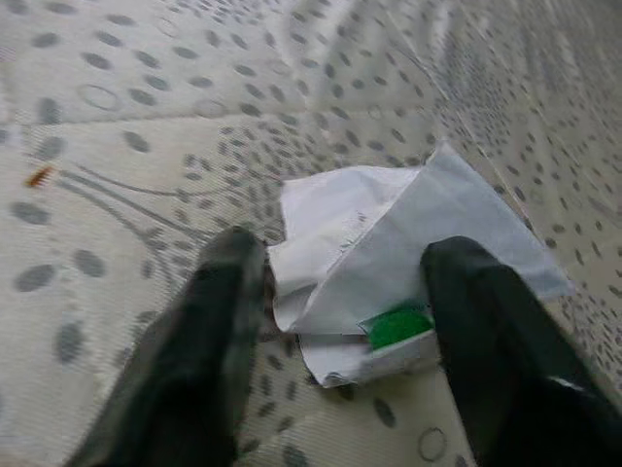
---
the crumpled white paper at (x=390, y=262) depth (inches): 4
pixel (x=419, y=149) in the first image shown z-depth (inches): 7
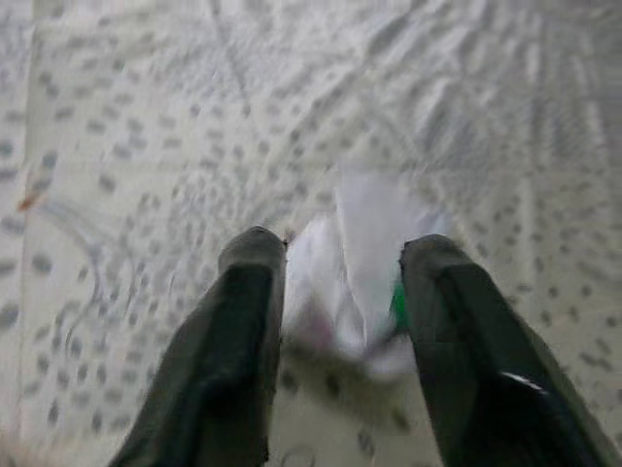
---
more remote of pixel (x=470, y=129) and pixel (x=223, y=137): pixel (x=470, y=129)
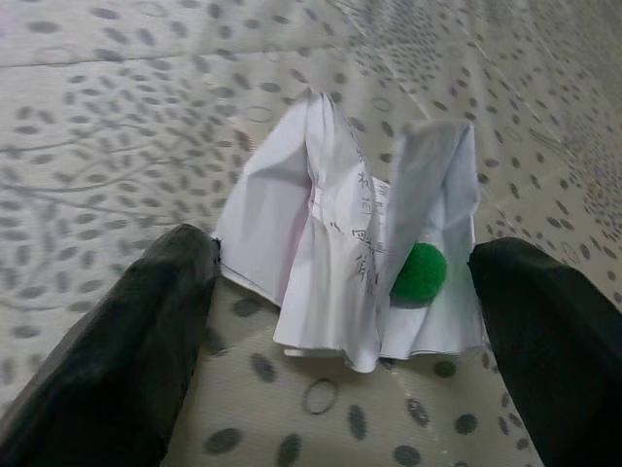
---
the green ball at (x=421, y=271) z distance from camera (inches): 4
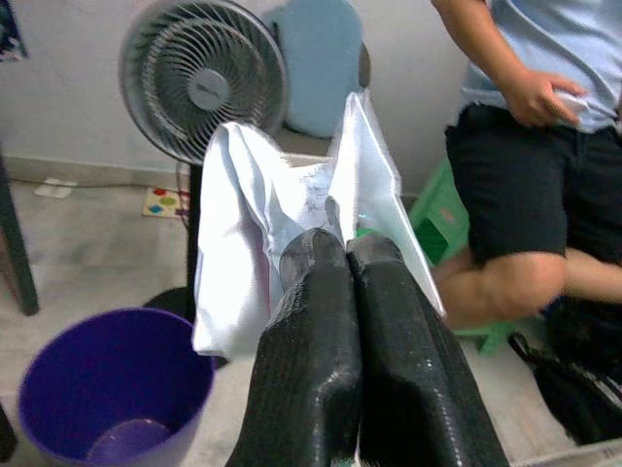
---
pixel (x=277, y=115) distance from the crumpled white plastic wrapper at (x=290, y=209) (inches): 22
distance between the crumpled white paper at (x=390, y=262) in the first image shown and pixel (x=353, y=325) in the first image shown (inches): 1
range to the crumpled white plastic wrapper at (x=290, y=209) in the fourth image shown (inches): 5
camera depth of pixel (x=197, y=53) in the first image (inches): 6
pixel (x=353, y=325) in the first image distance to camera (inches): 4
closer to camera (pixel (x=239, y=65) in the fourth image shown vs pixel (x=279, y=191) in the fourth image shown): pixel (x=279, y=191) in the fourth image shown
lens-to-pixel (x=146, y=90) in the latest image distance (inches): 24
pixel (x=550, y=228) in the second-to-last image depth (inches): 8
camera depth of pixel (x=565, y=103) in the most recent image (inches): 28
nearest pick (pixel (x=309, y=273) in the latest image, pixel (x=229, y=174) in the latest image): pixel (x=309, y=273) in the latest image
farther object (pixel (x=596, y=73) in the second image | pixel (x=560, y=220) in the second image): pixel (x=596, y=73) in the second image
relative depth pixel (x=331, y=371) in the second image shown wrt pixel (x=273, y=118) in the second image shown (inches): -3
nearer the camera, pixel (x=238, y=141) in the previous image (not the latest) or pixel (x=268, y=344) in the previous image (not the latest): pixel (x=268, y=344) in the previous image (not the latest)
